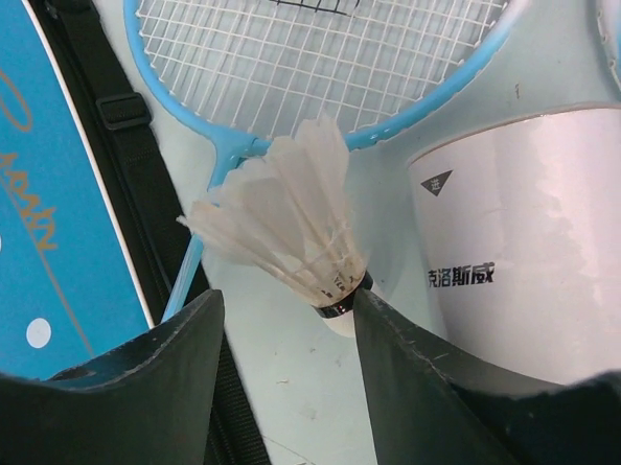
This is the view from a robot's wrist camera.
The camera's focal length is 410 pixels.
Does `assert z(the white shuttlecock) >= z(the blue racket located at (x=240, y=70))` pass, with z the distance along the camera's optical axis? no
Sliding a ruler held flat across the picture from its top edge downward, which of the blue racket or the white shuttlecock does the ruler reach first? the blue racket
Suppose a person claims the white shuttlecock is farther from the lens than the blue racket. Is that person wrong or right? wrong
